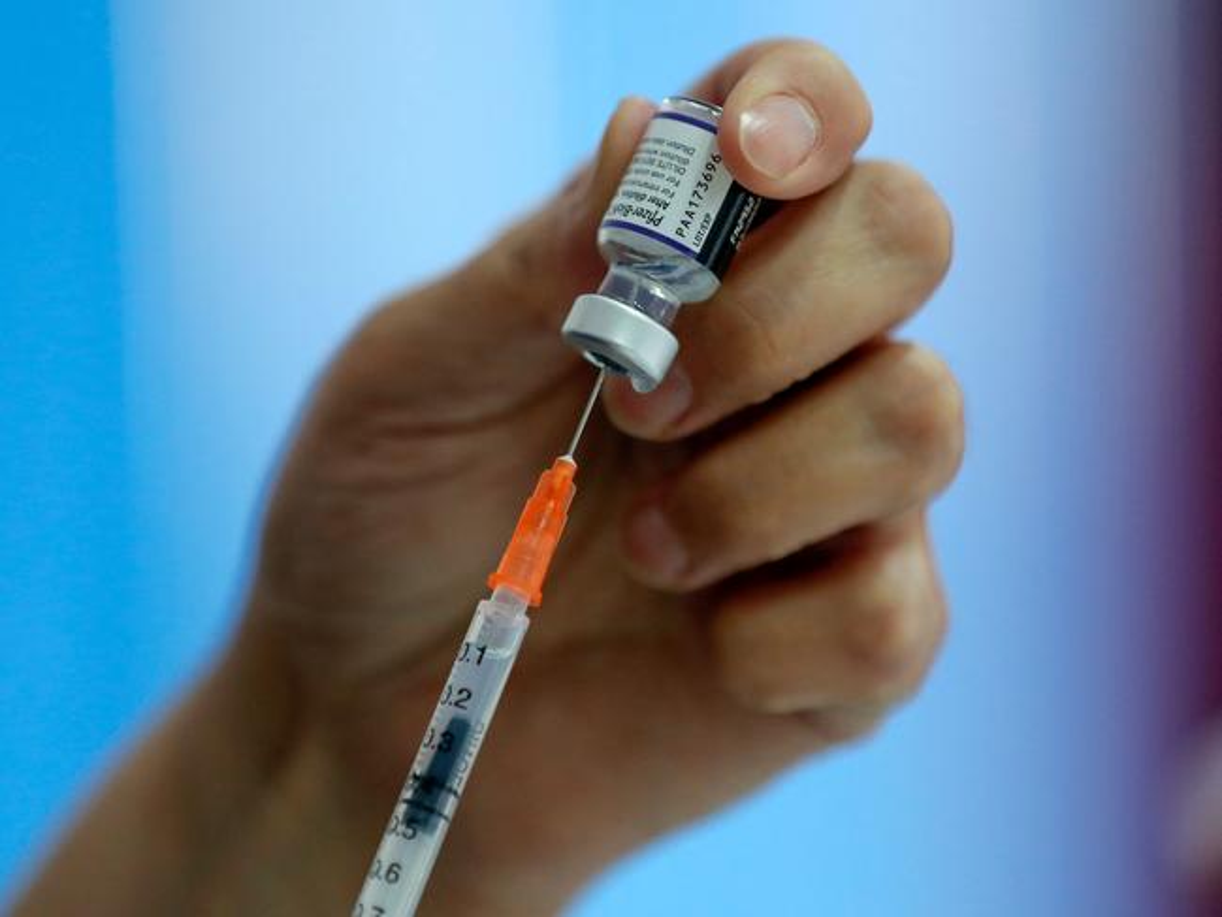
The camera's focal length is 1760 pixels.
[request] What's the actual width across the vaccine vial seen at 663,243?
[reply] Around 0.6 inches, I'd say.
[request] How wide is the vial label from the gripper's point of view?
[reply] About 0.6 inches across.
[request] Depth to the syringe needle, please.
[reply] 8.7 inches from the camera.
